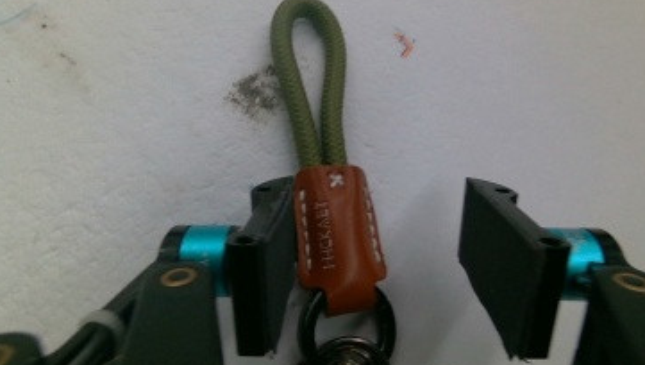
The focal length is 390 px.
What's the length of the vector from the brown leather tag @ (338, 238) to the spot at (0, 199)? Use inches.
3.8 inches
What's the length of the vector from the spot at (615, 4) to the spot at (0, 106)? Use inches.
9.3 inches
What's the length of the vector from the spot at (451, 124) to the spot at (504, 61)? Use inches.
1.5 inches
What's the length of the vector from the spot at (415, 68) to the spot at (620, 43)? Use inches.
3.6 inches
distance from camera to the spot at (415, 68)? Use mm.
142 millimetres
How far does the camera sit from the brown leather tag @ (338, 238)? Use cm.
10.3 centimetres
